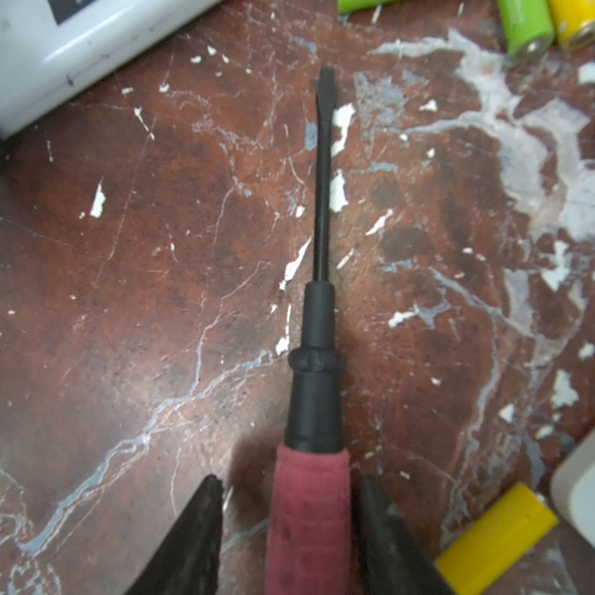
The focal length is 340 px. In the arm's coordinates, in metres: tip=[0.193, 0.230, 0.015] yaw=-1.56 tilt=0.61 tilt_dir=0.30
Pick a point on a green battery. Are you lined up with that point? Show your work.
Green battery: at (533, 19)
Spot straight below the gripper: (280, 491)
Offset right in the picture ~ 0.072 m
Offset up in the picture ~ 0.121 m
Picture right, in the arm's axes = (cos(yaw), sin(yaw)) = (cos(-1.56), sin(-1.56)) = (0.011, -1.000)
Picture up, in the arm's axes = (-sin(yaw), cos(yaw)) = (1.000, 0.011)
Move = offset right * picture right + offset up * picture up = 0.072 * (0.011, -1.000) + 0.121 * (1.000, 0.011) = (0.122, -0.071) m
Goal = tip + move = (0.193, 0.230) + (0.122, -0.071) = (0.315, 0.159) m
Length of the move = sqrt(0.122**2 + (-0.071)**2) = 0.141 m
Lined up (within 0.02 m)? 0.141 >= 0.02, so no
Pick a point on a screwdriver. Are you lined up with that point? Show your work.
Screwdriver: at (308, 529)
Spot straight below the gripper: (280, 491)
Offset right in the picture ~ 0.009 m
Offset up in the picture ~ -0.003 m
Picture right, in the arm's axes = (cos(yaw), sin(yaw)) = (cos(-1.56), sin(-1.56)) = (0.011, -1.000)
Picture up, in the arm's axes = (-sin(yaw), cos(yaw)) = (1.000, 0.011)
Move = offset right * picture right + offset up * picture up = 0.009 * (0.011, -1.000) + (-0.003) * (1.000, 0.011) = (-0.003, -0.009) m
Goal = tip + move = (0.193, 0.230) + (-0.003, -0.009) = (0.190, 0.221) m
Length of the move = sqrt((-0.003)**2 + (-0.009)**2) = 0.009 m
Lined up (within 0.02 m)? 0.009 < 0.02, so yes
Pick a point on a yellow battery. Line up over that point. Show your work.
Yellow battery: at (520, 519)
Spot straight below the gripper: (280, 491)
Offset right in the picture ~ 0.061 m
Offset up in the picture ~ -0.002 m
Picture right, in the arm's axes = (cos(yaw), sin(yaw)) = (cos(-1.56), sin(-1.56)) = (0.011, -1.000)
Picture up, in the arm's axes = (-sin(yaw), cos(yaw)) = (1.000, 0.011)
Move = offset right * picture right + offset up * picture up = 0.061 * (0.011, -1.000) + (-0.002) * (1.000, 0.011) = (-0.001, -0.061) m
Goal = tip + move = (0.193, 0.230) + (-0.001, -0.061) = (0.192, 0.169) m
Length of the move = sqrt((-0.001)**2 + (-0.061)**2) = 0.061 m
Lined up to begin with (within 0.02 m)? 0.061 >= 0.02, so no
